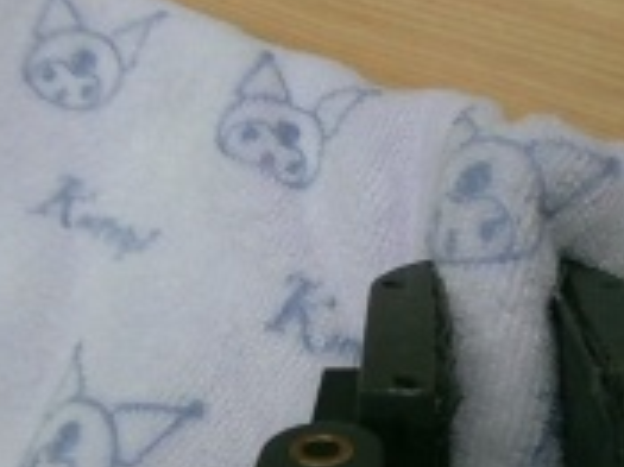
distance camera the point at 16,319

Approximately 11.5 cm

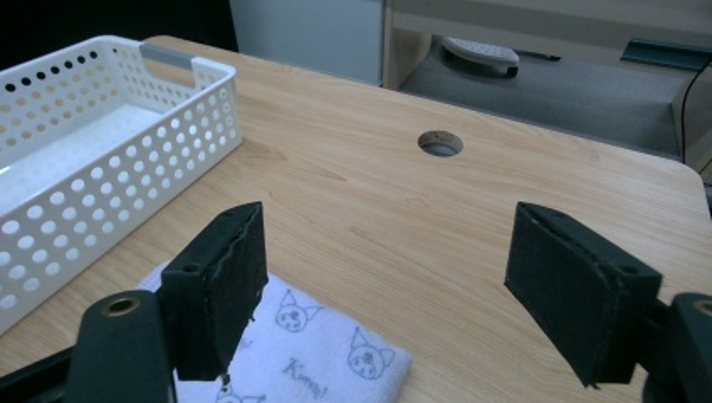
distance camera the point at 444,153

Approximately 38.9 cm

